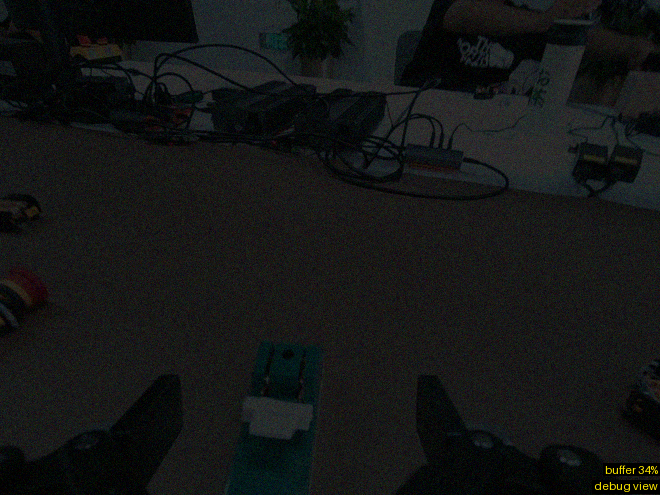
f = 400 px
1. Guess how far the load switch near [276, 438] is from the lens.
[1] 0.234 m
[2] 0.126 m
[1]
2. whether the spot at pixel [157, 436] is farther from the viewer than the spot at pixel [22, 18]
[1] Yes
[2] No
[2]
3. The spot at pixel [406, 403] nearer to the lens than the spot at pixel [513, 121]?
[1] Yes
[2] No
[1]
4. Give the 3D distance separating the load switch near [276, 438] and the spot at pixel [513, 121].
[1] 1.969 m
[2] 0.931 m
[2]
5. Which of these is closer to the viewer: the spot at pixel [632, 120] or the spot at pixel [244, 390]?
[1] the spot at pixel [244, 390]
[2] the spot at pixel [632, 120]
[1]
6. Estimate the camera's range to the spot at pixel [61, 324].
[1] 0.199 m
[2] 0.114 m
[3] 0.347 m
[3]
